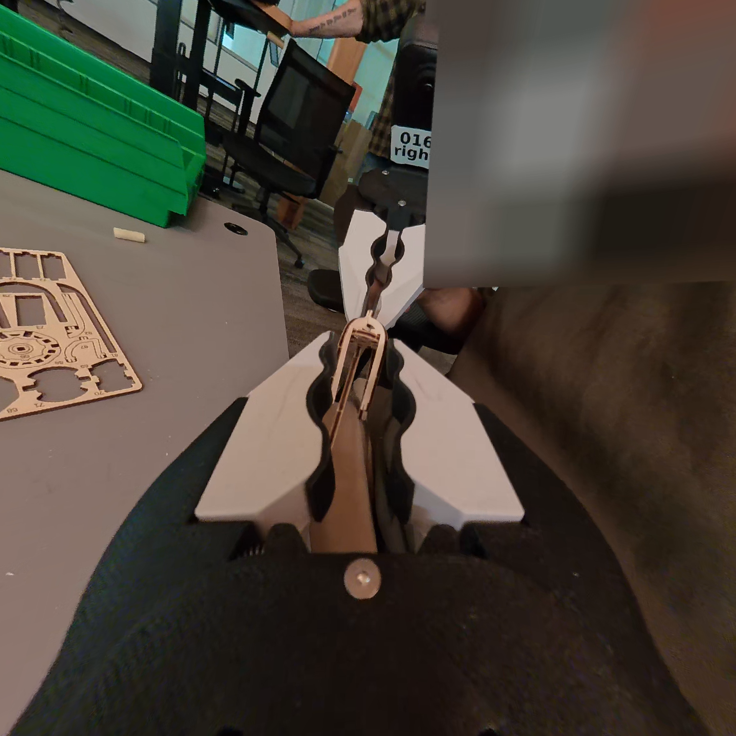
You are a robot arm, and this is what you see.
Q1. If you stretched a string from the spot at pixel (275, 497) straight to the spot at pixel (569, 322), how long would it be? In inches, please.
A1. 10.2 inches

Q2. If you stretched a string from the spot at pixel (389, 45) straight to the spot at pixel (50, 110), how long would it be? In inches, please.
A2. 211.5 inches

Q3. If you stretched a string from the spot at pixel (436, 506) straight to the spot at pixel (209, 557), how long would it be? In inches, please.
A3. 1.8 inches

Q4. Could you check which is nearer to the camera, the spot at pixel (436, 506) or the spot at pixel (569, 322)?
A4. the spot at pixel (436, 506)

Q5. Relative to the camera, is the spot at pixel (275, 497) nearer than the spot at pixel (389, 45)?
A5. yep

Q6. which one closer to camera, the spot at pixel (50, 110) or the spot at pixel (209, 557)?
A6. the spot at pixel (209, 557)

